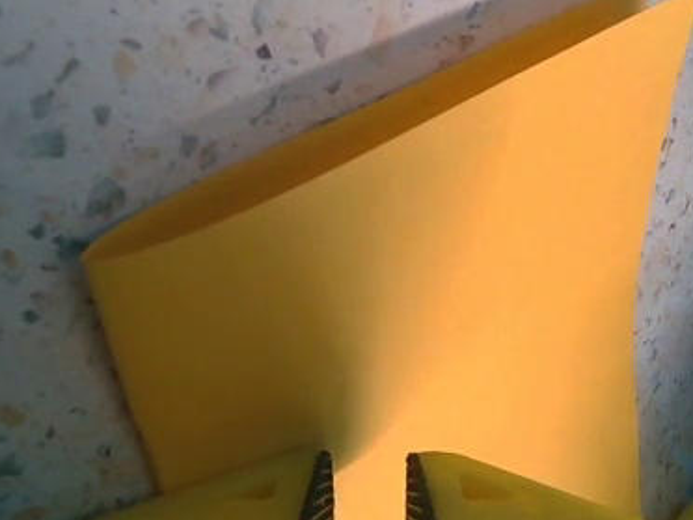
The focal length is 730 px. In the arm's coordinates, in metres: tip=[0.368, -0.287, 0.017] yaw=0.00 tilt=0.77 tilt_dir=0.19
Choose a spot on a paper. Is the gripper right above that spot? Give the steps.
Paper: at (405, 282)
Going straight down, the gripper lands at: (346, 472)
Gap right in the picture ≈ 0.009 m
Gap up in the picture ≈ 0.025 m
Picture right, in the arm's axes = (cos(yaw), sin(yaw)) = (cos(0.00), sin(0.00)) = (1.000, 0.000)
Picture up, in the arm's axes = (-sin(yaw), cos(yaw)) = (0.000, 1.000)
Move = gap right × picture right + gap up × picture up = 0.009 × (1.000, 0.000) + 0.025 × (0.000, 1.000) = (0.009, 0.025) m
New position = tip + move = (0.368, -0.287) + (0.009, 0.025) = (0.377, -0.262) m
Distance to move = √(0.009² + 0.025²) = 0.027 m
Lined up (within 0.02 m)? 0.027 ≥ 0.02, so no
